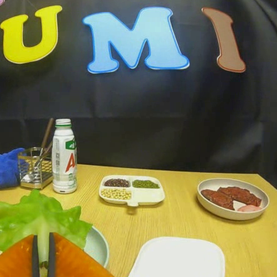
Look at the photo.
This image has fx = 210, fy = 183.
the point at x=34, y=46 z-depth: 27.2 inches
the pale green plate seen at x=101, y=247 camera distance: 10.3 inches
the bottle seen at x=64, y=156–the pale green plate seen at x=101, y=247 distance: 10.8 inches
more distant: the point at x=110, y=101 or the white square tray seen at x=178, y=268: the point at x=110, y=101
